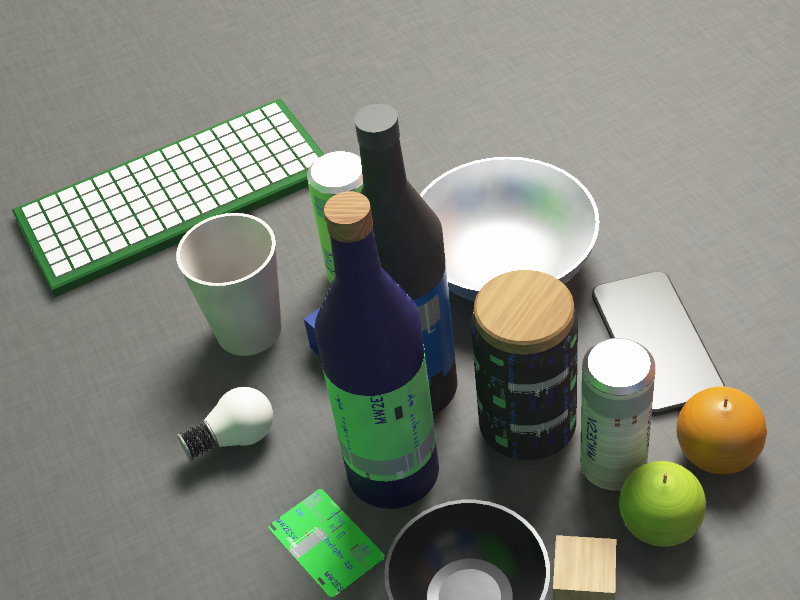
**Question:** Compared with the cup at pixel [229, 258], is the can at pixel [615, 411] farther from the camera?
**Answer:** Nope.

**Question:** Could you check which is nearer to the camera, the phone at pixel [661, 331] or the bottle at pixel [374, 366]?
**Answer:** bottle

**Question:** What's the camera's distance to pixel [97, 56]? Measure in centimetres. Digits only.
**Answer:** 146.1

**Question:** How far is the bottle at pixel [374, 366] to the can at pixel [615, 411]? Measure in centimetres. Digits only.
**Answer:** 18.4

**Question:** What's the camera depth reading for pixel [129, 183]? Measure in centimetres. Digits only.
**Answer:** 128.6

